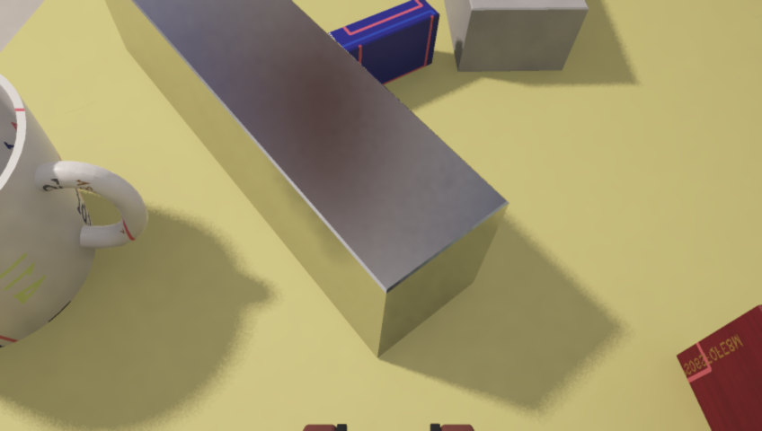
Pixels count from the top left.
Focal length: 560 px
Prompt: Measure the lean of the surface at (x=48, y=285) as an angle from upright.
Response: 6°.

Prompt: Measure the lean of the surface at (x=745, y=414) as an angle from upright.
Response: 0°.

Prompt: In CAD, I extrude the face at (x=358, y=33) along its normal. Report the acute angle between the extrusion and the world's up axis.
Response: 0°.

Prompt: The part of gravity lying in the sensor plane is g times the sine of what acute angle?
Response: 31°.

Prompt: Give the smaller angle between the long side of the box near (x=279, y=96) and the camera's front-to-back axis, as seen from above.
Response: 44°.

